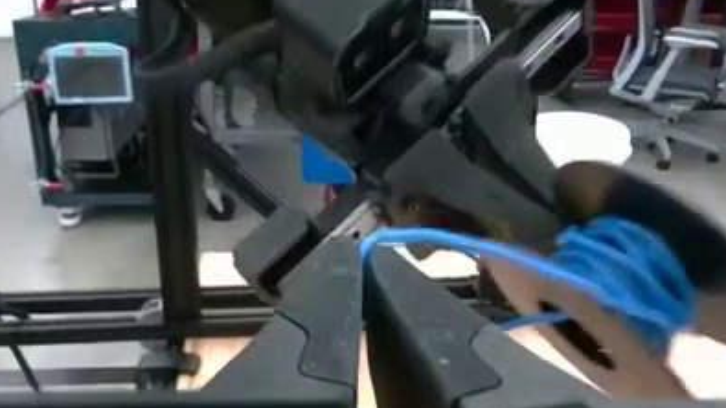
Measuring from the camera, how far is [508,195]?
0.204m

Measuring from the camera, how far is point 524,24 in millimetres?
237

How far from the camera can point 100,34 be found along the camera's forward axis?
207.2 centimetres

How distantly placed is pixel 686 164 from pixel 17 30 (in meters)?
3.340

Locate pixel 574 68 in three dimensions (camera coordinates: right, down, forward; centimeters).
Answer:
(9.2, -6.0, 26.8)

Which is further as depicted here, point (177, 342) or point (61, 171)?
point (61, 171)

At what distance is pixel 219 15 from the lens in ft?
0.753

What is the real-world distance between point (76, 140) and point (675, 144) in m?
3.289

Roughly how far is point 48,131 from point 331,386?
8.520 ft

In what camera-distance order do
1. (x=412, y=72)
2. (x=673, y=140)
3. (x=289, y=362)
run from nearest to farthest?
(x=289, y=362), (x=412, y=72), (x=673, y=140)

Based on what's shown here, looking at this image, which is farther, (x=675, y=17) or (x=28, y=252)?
(x=675, y=17)

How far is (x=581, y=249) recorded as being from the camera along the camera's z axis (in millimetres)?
193

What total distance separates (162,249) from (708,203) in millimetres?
2944

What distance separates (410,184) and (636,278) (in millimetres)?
73

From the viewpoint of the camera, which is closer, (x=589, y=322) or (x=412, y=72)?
(x=589, y=322)

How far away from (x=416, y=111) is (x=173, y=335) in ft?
1.581

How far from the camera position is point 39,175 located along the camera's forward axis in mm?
2335

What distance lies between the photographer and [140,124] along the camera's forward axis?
2497mm

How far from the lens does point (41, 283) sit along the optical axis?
79.00 inches

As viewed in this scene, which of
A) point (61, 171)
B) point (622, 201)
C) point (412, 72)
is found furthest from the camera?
point (61, 171)

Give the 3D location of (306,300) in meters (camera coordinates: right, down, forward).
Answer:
(-0.008, 0.013, 0.081)

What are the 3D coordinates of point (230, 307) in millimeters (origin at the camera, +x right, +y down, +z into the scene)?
(-149, 116, 663)

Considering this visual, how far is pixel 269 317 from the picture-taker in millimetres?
648
